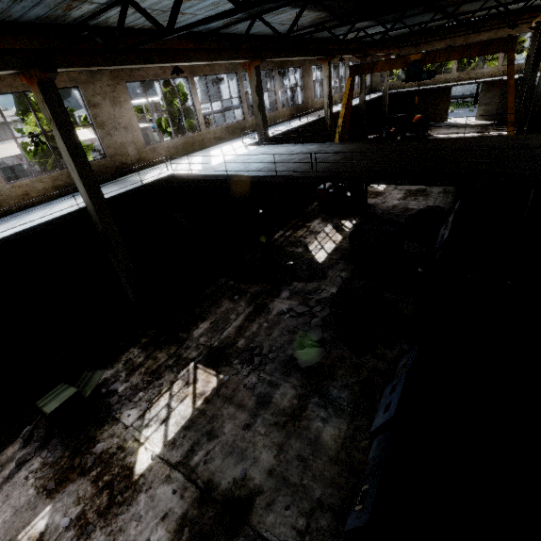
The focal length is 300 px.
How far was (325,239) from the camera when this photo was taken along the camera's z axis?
14.2 meters

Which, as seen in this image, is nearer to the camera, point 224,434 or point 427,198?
point 224,434

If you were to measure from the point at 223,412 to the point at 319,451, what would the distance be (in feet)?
7.94

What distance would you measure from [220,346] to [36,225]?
650cm

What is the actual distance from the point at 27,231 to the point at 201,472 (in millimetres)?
8181

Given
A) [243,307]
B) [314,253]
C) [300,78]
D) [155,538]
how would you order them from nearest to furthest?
[155,538] < [243,307] < [314,253] < [300,78]

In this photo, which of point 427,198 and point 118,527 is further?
point 427,198

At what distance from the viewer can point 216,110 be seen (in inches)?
1596

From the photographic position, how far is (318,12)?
622 inches

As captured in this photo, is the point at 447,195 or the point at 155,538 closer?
the point at 155,538

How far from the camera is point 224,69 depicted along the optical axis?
17.0 metres

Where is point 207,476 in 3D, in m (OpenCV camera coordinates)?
(-1.26, 4.16, 6.23)

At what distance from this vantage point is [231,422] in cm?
713

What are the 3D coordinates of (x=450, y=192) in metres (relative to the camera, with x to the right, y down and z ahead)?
(10.21, -4.40, 16.84)

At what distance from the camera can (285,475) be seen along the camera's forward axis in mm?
6030

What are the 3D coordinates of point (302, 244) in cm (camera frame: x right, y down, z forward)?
(150, -123, 1415)

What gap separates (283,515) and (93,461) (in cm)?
435

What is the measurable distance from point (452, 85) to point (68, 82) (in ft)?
118

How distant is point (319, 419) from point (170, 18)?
1147cm

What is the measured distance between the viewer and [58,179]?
11.3 m

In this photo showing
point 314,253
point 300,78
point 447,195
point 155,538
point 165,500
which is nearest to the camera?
point 155,538

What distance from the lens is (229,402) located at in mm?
7581

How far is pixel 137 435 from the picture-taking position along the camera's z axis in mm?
7207
